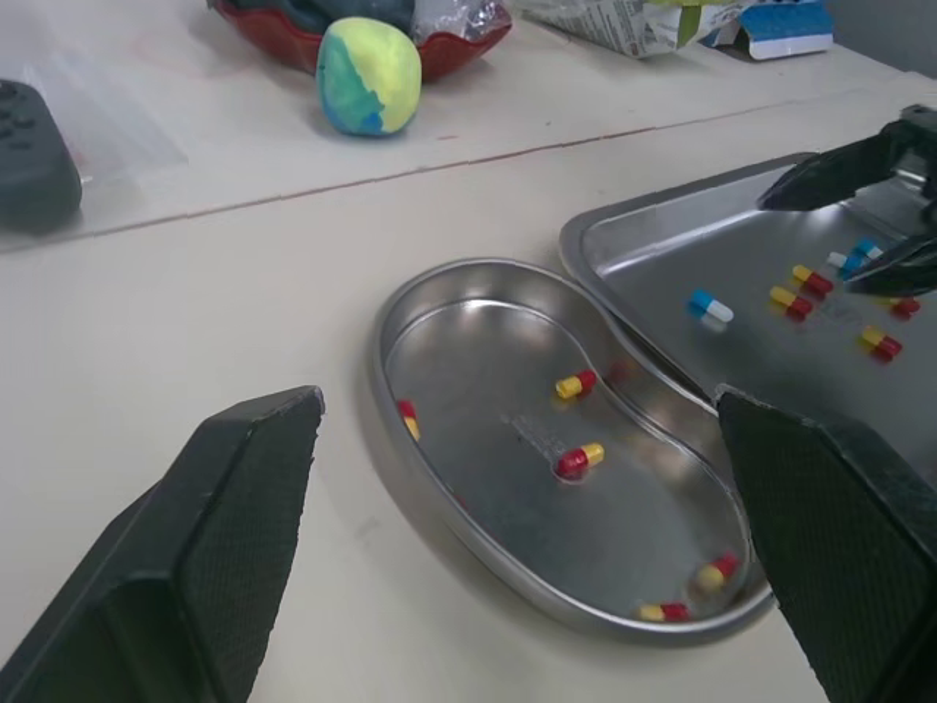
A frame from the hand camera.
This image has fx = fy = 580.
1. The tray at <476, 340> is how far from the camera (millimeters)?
262
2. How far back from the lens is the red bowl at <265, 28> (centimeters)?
38.7
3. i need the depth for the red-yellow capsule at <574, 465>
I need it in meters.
0.217
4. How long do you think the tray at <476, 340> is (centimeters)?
16.9
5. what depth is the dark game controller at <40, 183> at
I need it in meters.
0.240
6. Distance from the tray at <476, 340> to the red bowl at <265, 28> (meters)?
0.288
